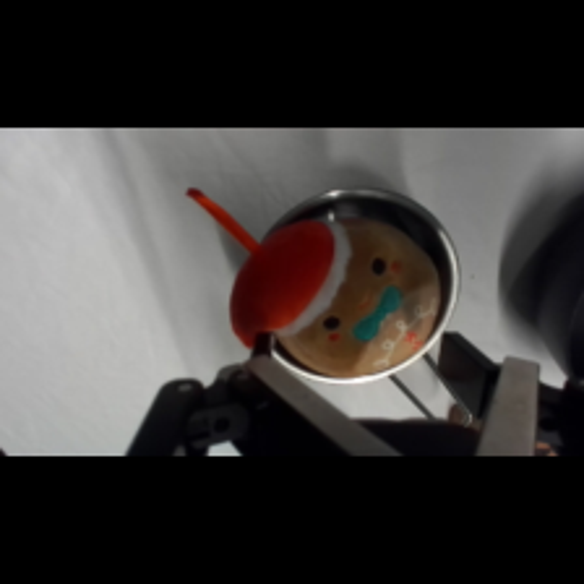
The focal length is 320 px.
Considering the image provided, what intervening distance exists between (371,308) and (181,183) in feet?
0.488

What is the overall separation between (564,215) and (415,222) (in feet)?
0.447

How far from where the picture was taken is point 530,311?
25.6 centimetres

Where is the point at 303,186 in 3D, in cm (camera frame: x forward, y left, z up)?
(21.3, -0.7, 7.4)

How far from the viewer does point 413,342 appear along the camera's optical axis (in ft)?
0.603

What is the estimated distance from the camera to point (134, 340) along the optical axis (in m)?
0.258

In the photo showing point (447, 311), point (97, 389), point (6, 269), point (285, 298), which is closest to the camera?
point (285, 298)

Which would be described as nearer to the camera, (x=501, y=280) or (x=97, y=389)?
(x=501, y=280)

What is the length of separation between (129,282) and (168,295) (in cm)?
3.0

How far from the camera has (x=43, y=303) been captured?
0.798 ft

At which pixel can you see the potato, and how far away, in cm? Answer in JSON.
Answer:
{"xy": [358, 293], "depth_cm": 16.4}

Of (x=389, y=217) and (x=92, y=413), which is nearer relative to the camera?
(x=389, y=217)

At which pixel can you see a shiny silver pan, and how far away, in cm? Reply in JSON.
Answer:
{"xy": [444, 248], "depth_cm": 17.9}

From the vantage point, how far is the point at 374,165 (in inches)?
8.22

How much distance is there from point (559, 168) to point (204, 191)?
0.239 metres

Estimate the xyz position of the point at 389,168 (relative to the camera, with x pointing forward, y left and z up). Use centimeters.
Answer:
(21.0, -6.4, 8.5)

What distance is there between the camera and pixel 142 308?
0.247 meters

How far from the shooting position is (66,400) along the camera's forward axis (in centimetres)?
28.1

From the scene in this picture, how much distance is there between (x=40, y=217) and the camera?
0.217 m
